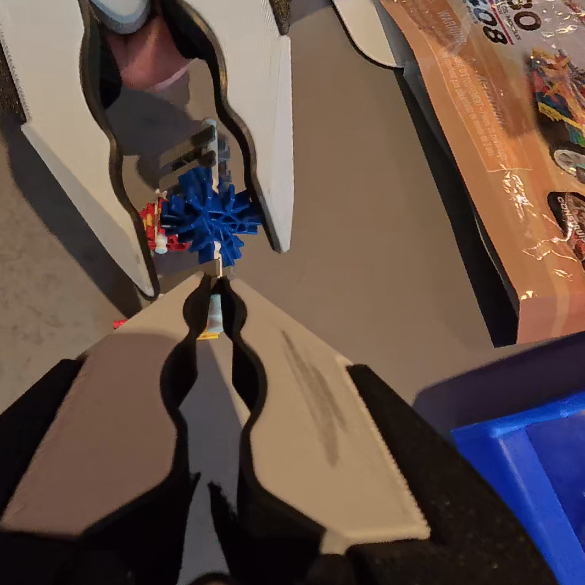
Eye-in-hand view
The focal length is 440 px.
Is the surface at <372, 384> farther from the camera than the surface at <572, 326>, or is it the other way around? the surface at <572, 326>
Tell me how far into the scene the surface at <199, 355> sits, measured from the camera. about 21.3cm
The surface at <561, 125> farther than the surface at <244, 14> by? about 18.0cm
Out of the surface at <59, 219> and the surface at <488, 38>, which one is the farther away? the surface at <488, 38>
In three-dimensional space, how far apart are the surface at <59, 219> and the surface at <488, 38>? about 29.1cm
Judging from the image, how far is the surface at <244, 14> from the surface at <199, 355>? about 14.1cm
